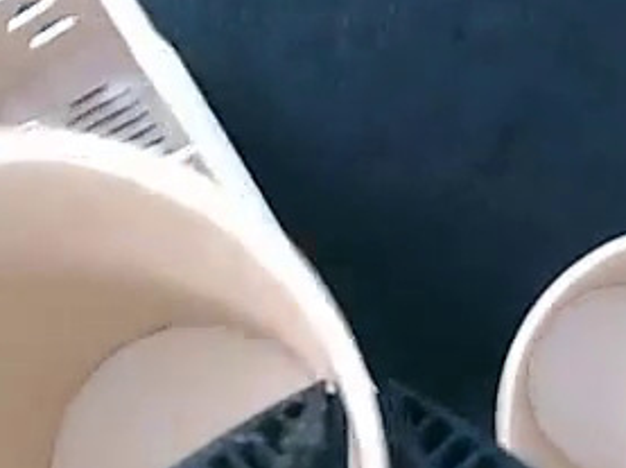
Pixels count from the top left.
Query: i need the depth for point 367,328
Result: Roughly 27.8 cm
Query: Checking: how far is point 570,308 from point 545,245?
Result: Roughly 1.8 cm
Query: Report the depth value at point 570,308.
Result: Roughly 26.7 cm
Query: What's the distance to point 545,245 from the camera position?
Result: Roughly 27.0 cm
Query: Estimate the camera's range to point 482,87.
Result: Roughly 27.2 cm
